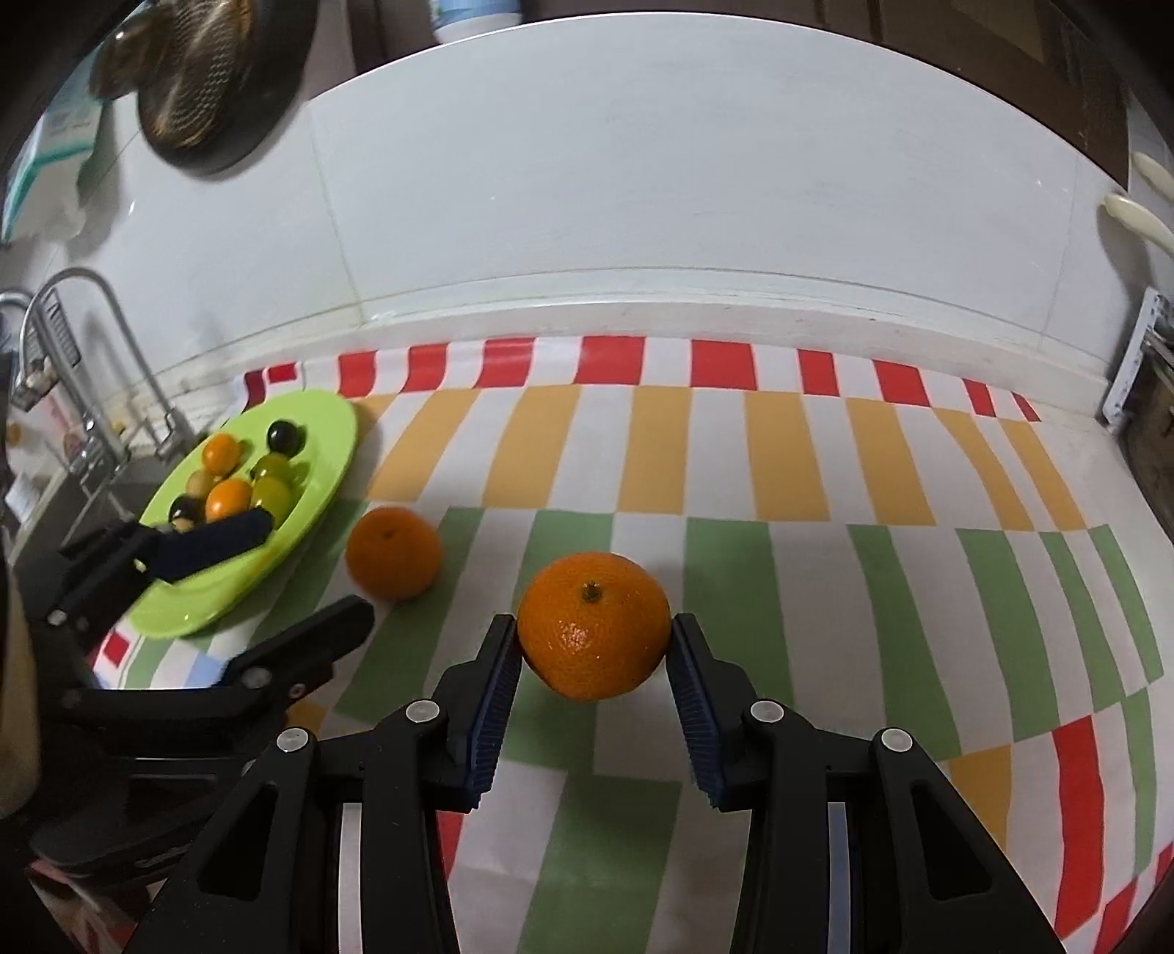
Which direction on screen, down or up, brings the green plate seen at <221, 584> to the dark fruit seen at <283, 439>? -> Up.
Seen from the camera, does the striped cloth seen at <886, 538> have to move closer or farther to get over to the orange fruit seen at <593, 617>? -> Closer.
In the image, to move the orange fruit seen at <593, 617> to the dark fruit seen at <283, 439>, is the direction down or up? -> Up.
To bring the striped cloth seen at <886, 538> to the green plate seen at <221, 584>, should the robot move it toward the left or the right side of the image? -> Left.
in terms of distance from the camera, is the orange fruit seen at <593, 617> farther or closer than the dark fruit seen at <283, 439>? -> Closer.
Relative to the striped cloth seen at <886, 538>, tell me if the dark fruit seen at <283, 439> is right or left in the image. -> Left.
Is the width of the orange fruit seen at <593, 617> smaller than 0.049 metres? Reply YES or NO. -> YES.
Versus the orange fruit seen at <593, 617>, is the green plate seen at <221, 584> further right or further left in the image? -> Left.
